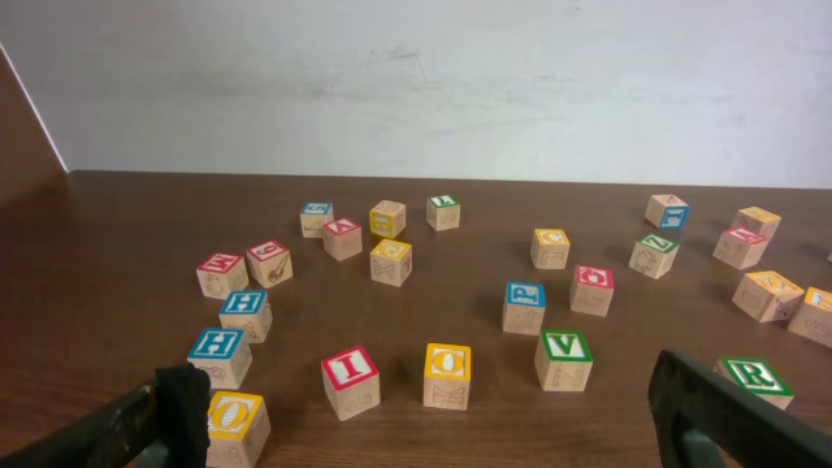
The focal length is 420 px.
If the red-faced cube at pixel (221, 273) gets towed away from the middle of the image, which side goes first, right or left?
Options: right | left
left
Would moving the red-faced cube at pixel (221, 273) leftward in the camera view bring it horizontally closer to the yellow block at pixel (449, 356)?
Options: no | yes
no
